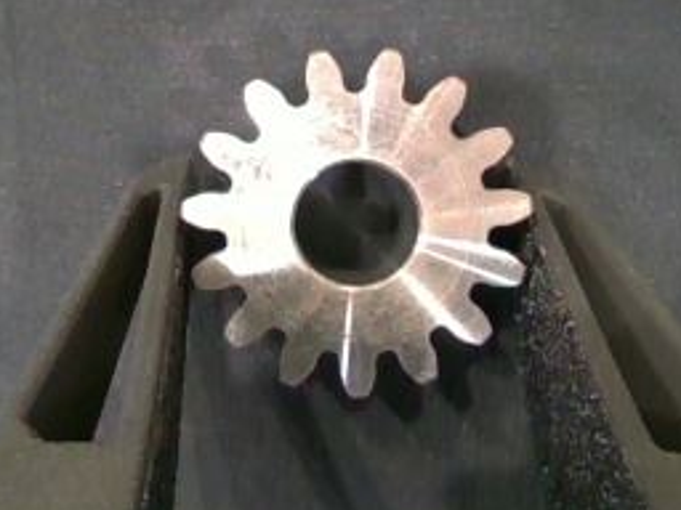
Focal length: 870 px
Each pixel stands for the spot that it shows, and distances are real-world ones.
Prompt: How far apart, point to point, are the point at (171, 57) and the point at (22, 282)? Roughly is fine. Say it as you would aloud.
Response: forty-one millimetres

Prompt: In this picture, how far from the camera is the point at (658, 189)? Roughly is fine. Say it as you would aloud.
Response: one hundred thirty millimetres

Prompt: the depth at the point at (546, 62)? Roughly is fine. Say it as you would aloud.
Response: one hundred twenty-seven millimetres

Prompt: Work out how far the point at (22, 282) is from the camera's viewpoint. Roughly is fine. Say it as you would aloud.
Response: one hundred twenty-seven millimetres

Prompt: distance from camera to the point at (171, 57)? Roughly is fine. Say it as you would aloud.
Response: one hundred twenty-four millimetres

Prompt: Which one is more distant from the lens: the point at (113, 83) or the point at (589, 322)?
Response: the point at (113, 83)

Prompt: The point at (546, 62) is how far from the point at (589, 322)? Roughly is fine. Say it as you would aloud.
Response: forty-eight millimetres

